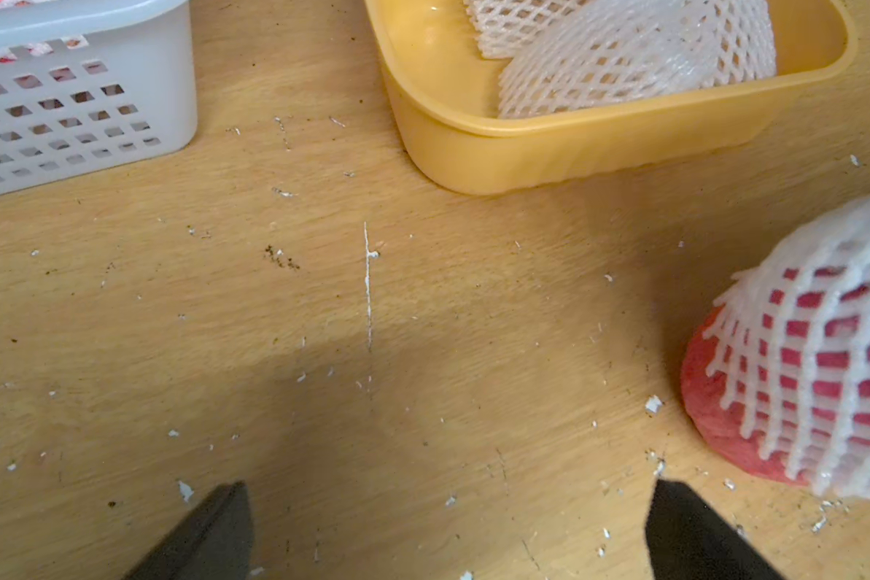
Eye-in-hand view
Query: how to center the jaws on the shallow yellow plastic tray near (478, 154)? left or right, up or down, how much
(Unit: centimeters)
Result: right 2 cm / up 2 cm
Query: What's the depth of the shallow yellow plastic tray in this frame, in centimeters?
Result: 21 cm
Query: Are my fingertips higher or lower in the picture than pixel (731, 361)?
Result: lower
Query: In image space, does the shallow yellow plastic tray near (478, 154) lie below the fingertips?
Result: no
